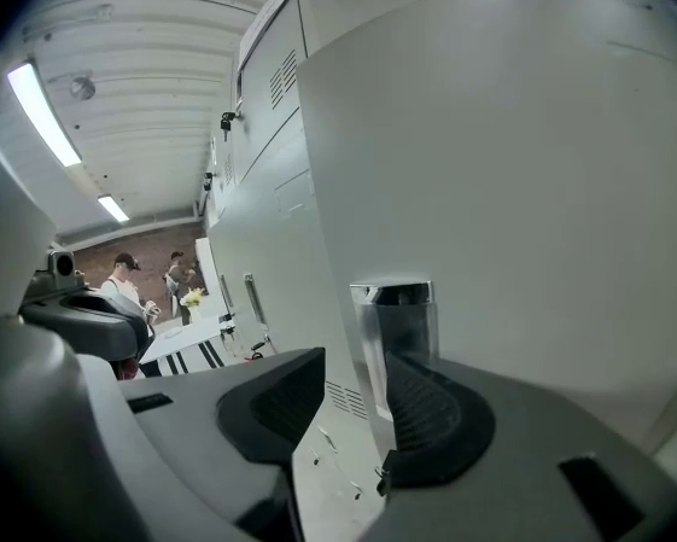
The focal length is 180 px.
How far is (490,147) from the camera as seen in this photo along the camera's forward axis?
0.064 m

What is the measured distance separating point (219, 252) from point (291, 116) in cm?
45.3

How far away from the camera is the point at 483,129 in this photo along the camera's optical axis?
0.201 feet

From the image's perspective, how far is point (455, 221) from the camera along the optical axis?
0.083 meters

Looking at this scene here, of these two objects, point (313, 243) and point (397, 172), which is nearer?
point (397, 172)

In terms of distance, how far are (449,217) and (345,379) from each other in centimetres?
22.2

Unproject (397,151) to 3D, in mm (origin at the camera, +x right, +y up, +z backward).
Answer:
(39, 82, -105)

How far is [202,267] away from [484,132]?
4207mm

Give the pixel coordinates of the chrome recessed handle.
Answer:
(400,315)

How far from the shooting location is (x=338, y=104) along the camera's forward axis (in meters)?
0.117

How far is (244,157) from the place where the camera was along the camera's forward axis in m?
0.287

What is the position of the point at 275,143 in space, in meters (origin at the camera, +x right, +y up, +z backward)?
(-0.084, 0.163, -0.199)

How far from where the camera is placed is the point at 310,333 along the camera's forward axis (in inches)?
9.30

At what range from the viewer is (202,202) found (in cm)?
334.3

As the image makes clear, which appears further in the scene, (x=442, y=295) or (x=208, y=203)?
(x=208, y=203)

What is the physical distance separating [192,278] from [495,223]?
496.5 centimetres

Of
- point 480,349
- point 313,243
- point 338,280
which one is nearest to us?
point 480,349

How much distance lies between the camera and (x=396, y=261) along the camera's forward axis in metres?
0.117
